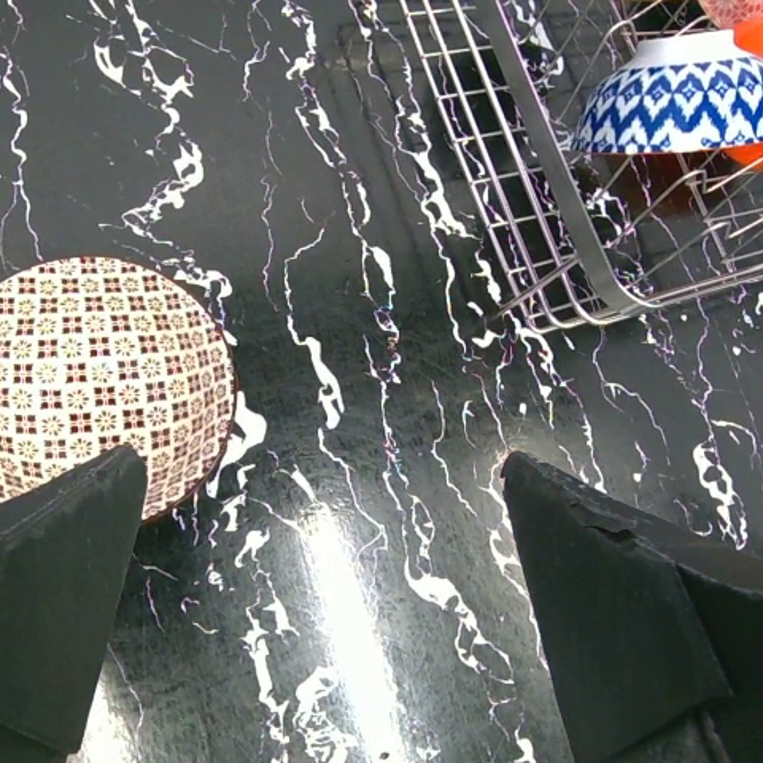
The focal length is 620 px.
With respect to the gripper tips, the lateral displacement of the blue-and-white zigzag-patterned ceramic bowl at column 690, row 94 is 18.7 centimeters to the right.
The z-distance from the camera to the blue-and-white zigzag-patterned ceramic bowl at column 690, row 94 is 32.1 centimeters.
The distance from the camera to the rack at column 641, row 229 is 44.1 centimeters.
